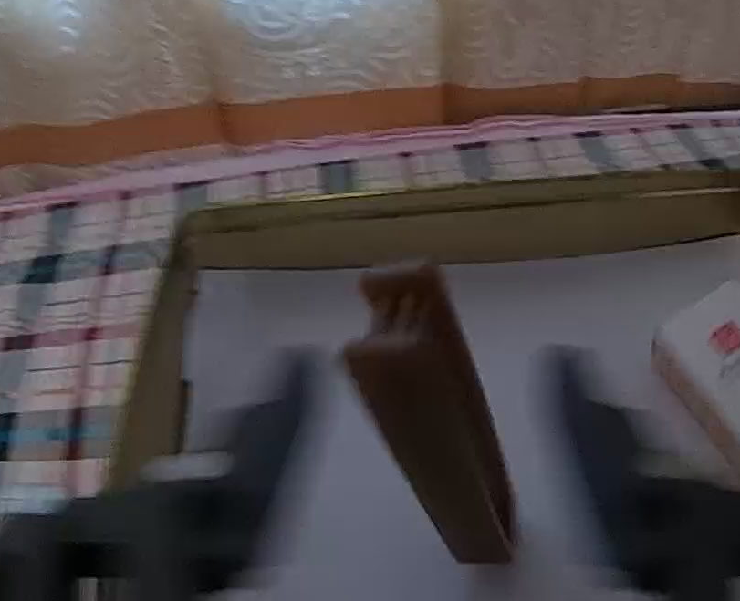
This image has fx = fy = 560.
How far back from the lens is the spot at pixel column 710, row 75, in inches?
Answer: about 15 in
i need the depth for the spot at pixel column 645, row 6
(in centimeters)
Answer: about 32 cm
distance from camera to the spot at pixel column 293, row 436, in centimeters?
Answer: about 9 cm
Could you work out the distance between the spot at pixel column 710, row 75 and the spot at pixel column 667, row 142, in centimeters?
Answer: about 11 cm
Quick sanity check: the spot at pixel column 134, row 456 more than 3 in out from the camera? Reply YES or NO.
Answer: YES
